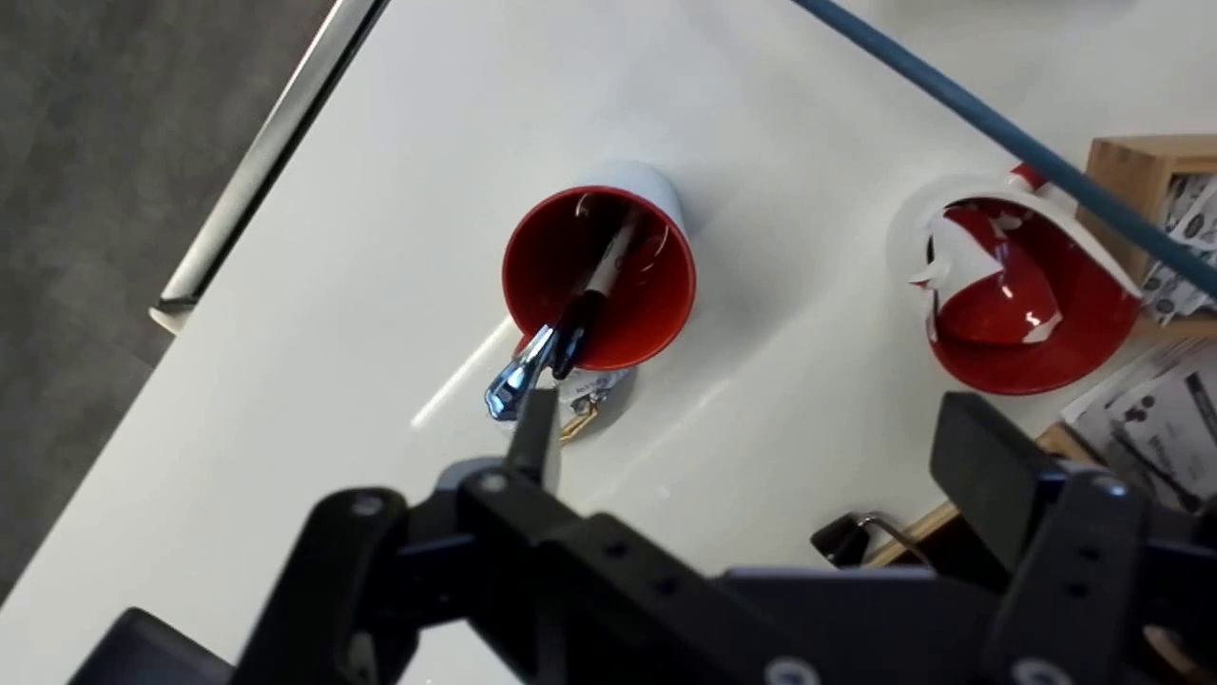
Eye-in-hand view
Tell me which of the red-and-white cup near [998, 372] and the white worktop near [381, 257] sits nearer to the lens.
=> The red-and-white cup
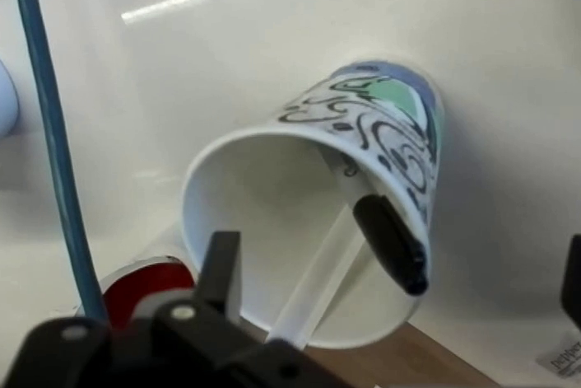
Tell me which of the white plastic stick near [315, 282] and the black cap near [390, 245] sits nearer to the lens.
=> The black cap
